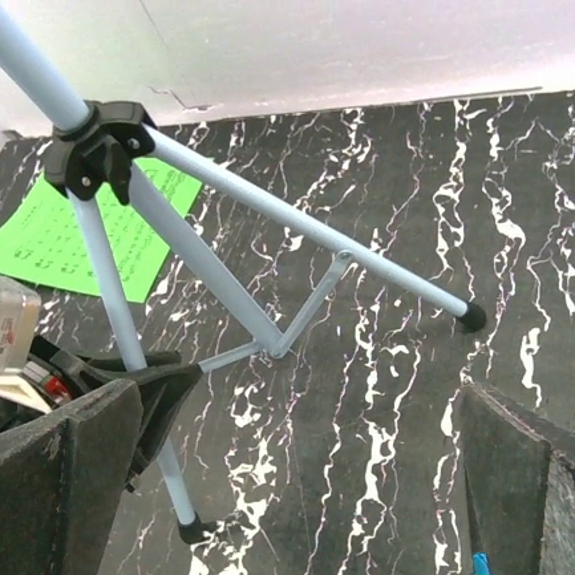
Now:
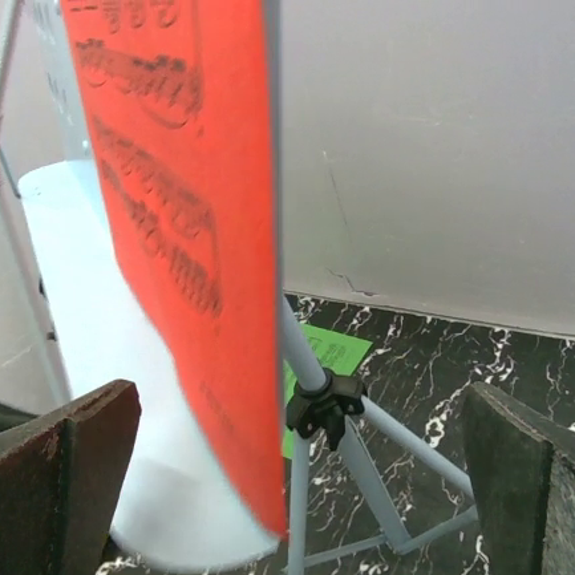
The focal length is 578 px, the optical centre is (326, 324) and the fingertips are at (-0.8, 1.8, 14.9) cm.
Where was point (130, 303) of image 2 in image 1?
out of view
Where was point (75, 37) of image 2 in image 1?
out of view
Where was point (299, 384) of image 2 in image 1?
[57, 128]
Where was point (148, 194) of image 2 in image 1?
out of view
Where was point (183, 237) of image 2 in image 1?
out of view
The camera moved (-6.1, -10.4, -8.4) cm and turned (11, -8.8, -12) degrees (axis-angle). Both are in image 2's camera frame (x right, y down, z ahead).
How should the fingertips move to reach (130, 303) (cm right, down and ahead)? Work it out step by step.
Same point in image 1: out of view, so can't triangulate
Depth by eye ≈ 24.3 cm
Right of the camera = (x − centre x) × depth ÷ focal length = (130 − 326) × 24.3 ÷ 578 = -8.2 cm
Down from the camera = (y − centre y) × depth ÷ focal length = (303 − 324) × 24.3 ÷ 578 = -0.9 cm
From the fingertips = (right, down, depth) − fingertips = (-8.2, -0.9, 24.3) − (-0.8, 1.8, 14.9) = (-7.4, -2.7, 9.4) cm
Is that point where the fingertips would close? no
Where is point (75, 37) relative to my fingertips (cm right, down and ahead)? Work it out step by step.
Same point in image 1: out of view, so can't triangulate
Depth by eye ≈ 22.4 cm
Right of the camera ≈ -9.9 cm
Down from the camera ≈ -11.3 cm
From the fingertips = (right, down, depth) − fingertips = (-9.9, -11.3, 22.4) − (-0.8, 1.8, 14.9) = (-9.1, -13.1, 7.5) cm
Is that point where the fingertips would close? no
